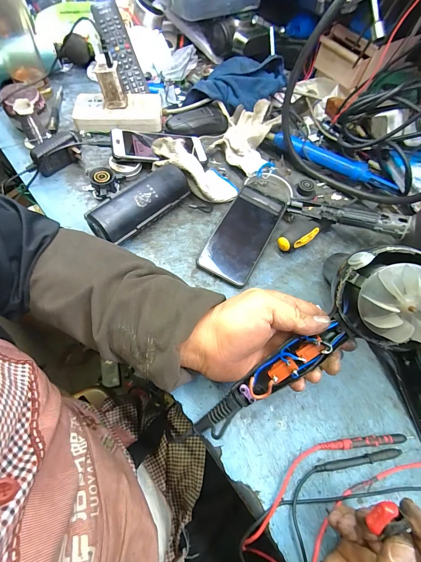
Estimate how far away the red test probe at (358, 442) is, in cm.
30.8
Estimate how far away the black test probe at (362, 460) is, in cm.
29.6
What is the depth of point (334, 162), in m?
0.475
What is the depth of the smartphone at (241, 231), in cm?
41.0
